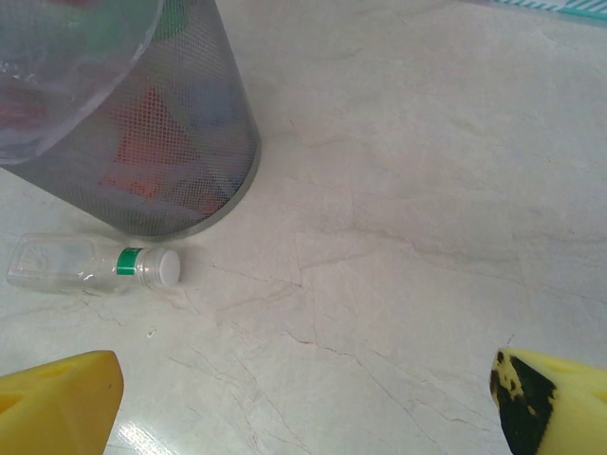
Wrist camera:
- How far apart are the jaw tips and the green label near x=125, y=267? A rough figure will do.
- 0.31m.
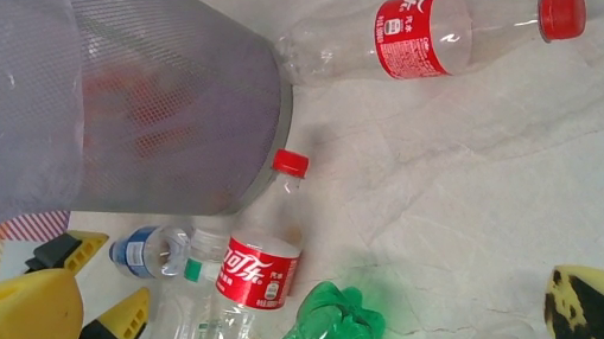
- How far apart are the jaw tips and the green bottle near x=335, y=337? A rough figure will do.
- 0.25m.
